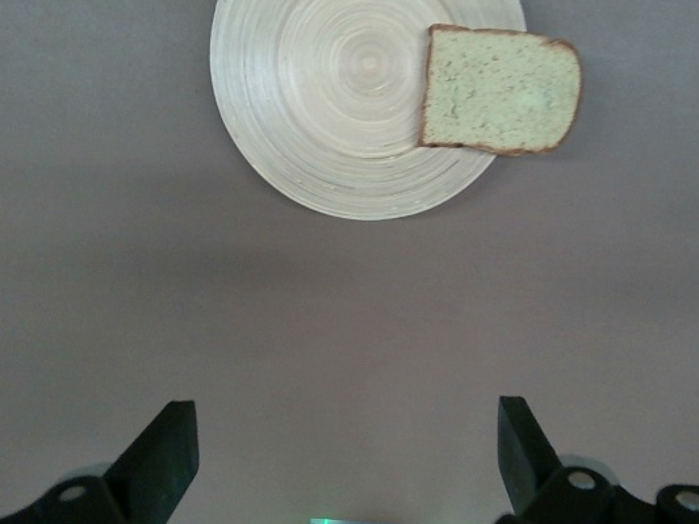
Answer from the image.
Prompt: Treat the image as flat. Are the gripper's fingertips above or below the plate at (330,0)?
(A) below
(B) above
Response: (A) below

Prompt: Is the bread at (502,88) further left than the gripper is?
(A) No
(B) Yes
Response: (A) No

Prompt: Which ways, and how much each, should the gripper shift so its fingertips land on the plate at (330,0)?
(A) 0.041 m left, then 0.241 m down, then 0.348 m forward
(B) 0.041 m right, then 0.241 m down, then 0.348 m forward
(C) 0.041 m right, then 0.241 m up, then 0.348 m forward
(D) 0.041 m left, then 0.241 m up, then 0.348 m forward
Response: (D) 0.041 m left, then 0.241 m up, then 0.348 m forward

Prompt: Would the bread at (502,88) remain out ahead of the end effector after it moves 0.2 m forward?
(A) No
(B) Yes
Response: (B) Yes

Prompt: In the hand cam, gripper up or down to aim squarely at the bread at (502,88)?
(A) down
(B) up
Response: (B) up

